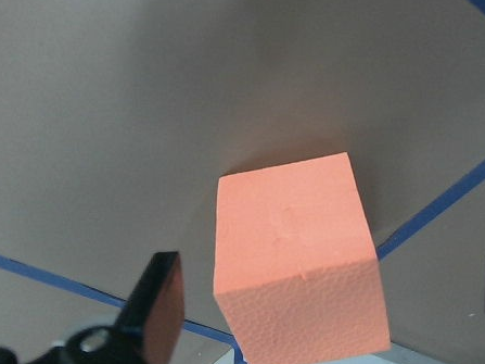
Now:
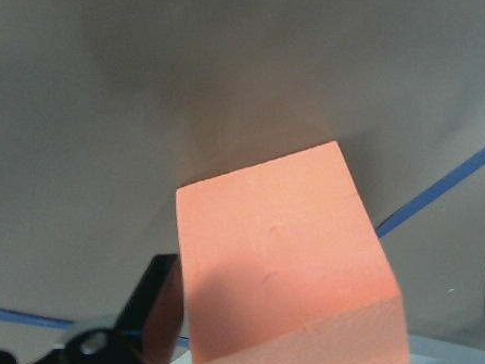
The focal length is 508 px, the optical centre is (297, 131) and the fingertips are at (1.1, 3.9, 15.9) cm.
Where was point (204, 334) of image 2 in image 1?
[226, 273]
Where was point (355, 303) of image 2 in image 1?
[341, 260]
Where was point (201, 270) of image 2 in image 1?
[230, 233]
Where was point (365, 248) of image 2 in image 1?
[355, 226]
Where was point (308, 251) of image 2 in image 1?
[311, 225]
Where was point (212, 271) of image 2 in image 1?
[237, 234]
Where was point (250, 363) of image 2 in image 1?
[256, 301]
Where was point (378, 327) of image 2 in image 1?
[359, 288]
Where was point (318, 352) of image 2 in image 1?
[311, 304]
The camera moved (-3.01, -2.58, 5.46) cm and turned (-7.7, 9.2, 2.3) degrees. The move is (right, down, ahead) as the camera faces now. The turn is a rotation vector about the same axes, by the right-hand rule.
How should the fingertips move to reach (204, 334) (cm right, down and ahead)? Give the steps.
In image 1: (226, 273)
Lens distortion: small
Without the rotation = (226, 273) rotated by (7.7, -9.2, -2.3) degrees = (148, 210)
Parallax in y = 210 - 334 = -124 px
Pixels from centre = 210 - 131 = 79 px
Depth = (focal length × move down - pixels from centre × move ahead) / parallax = (508 × (-2.58) - 79 × 5.46) / (-124) = (-1310.64 - 431.34) / (-124) = -1741.98 / (-124) = 14.0 cm
Right of the camera = (x - centre x) × depth / focal length = (204 - 297) × 14.0 / 508 = -2.6 cm
Down from the camera = (y - centre y) × depth / focal length = (334 - 131) × 14.0 / 508 = 5.6 cm
From the fingertips = (right, down, depth) - fingertips = (-2.6, 5.6, 14.0) - (1.1, 3.9, 15.9) = (-3.7, 1.7, -1.9) cm
Between the fingers? maybe
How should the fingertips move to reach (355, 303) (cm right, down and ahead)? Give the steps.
In image 1: (341, 260)
Lens distortion: small
Without the rotation = (341, 260) rotated by (7.7, -9.2, -2.3) degrees = (263, 189)
Parallax in y = 189 - 303 = -114 px
Pixels from centre = 189 - 131 = 58 px
Depth = (focal length × move down - pixels from centre × move ahead) / parallax = (508 × (-2.58) - 58 × 5.46) / (-114) = (-1310.64 - 316.68) / (-114) = -1627.32 / (-114) = 14.3 cm
Right of the camera = (x - centre x) × depth / focal length = (355 - 297) × 14.3 / 508 = 1.6 cm
Down from the camera = (y - centre y) × depth / focal length = (303 - 131) × 14.3 / 508 = 4.8 cm
From the fingertips = (right, down, depth) - fingertips = (1.6, 4.8, 14.3) - (1.1, 3.9, 15.9) = (0.5, 0.9, -1.6) cm
Between the fingers? yes
